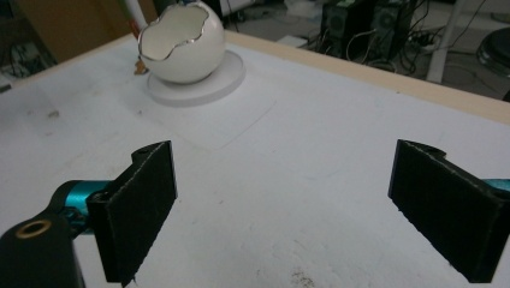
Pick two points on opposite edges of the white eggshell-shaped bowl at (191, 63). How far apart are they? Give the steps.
Physical size ≈ 12.6 cm
Edges: (152, 73), (216, 16)
Size in the image = √((216 − 152)² + (73 − 16)²) = 86 px
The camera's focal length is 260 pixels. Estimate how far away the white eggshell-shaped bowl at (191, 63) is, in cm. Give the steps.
Depth = focal length × physical size / size in the image = 260 × 12.6 / 86 = 38.1 cm
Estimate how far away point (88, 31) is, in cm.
170.5
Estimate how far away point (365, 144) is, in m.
0.30
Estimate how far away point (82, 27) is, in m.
1.68
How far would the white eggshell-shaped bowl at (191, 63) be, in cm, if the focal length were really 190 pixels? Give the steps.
Depth = focal length × physical size / size in the image = 190 × 12.6 / 86 = 27.8 cm
